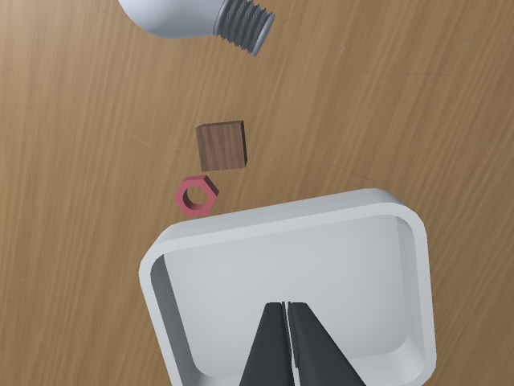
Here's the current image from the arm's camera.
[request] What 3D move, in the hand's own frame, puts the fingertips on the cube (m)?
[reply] left by 0.030 m, up by 0.034 m, forward by 0.119 m
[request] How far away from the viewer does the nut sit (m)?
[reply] about 0.250 m
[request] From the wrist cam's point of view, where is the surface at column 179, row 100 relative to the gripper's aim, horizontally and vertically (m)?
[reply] left by 0.060 m, up by 0.061 m
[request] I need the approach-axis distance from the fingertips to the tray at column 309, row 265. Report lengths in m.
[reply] about 0.141 m
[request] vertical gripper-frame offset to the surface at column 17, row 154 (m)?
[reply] up by 0.024 m
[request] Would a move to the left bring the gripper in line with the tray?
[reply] nope
